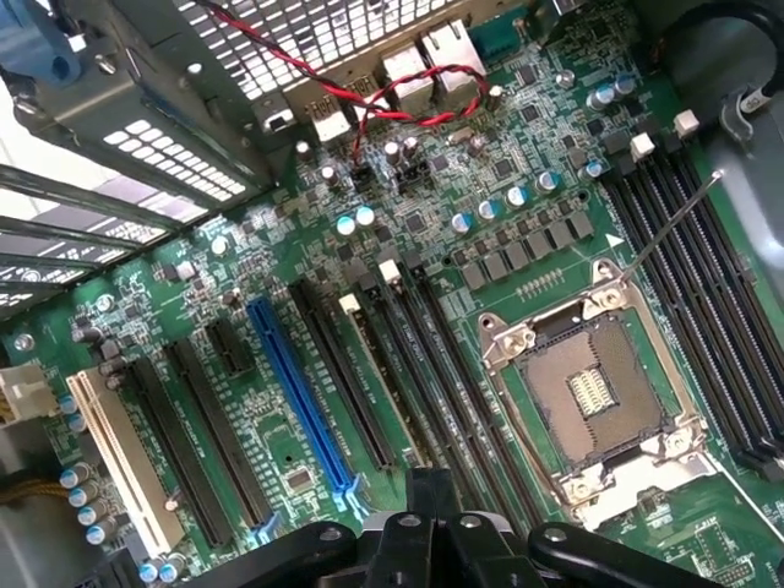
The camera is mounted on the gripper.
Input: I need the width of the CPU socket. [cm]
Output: 7.8 centimeters
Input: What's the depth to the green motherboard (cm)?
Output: 21.5 centimeters
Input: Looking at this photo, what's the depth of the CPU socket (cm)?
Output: 21.4 centimeters
